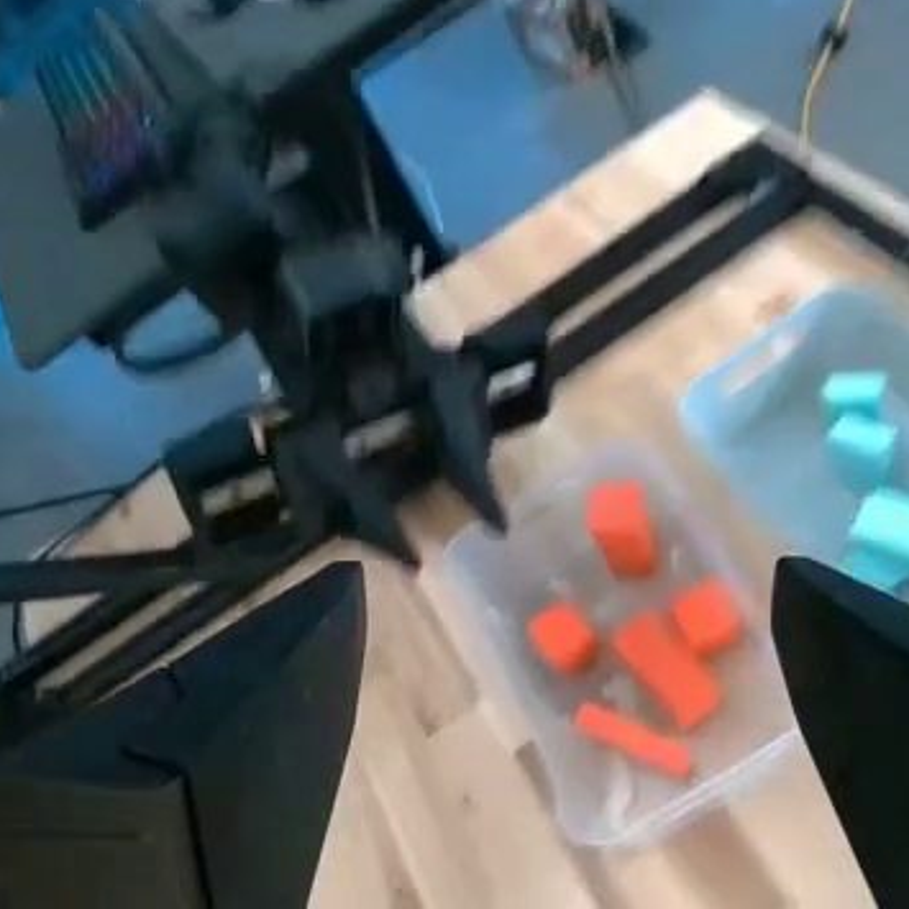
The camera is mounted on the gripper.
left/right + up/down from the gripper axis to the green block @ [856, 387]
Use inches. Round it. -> Aligning the claw with the green block @ [856, 387] in the gripper's own frame takes 8 in to the right and 3 in down.
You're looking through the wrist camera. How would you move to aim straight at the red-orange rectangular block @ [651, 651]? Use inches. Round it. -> About 3 in to the right and 8 in down.
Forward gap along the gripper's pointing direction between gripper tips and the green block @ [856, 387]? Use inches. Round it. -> Roughly 15 in ahead of the tips.
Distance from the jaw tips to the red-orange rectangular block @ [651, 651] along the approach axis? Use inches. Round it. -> 12 in from the fingertips.
